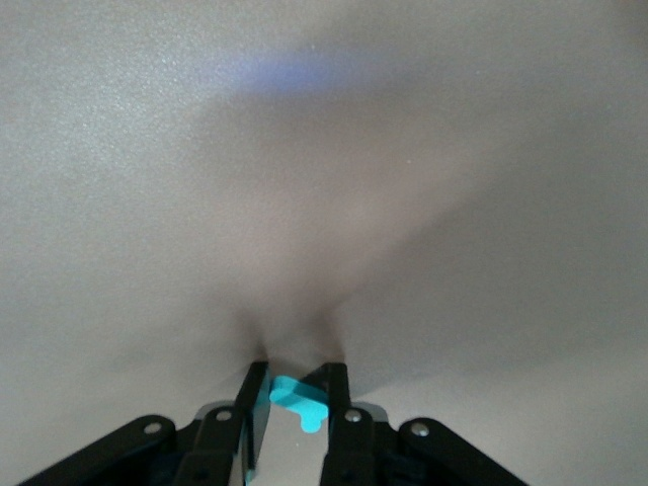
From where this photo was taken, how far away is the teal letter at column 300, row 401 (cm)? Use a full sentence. The estimated depth of the teal letter at column 300, row 401 from the camera is 15.1 centimetres.
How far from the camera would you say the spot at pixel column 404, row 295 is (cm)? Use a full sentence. Along the camera's viewing axis, the spot at pixel column 404, row 295 is 14.7 centimetres out.
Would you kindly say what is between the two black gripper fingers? A small teal piece
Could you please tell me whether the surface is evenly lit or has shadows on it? It has soft shadows
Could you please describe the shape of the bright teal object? It is a small, flat piece with rounded edges and a short stub sticking out from one side.
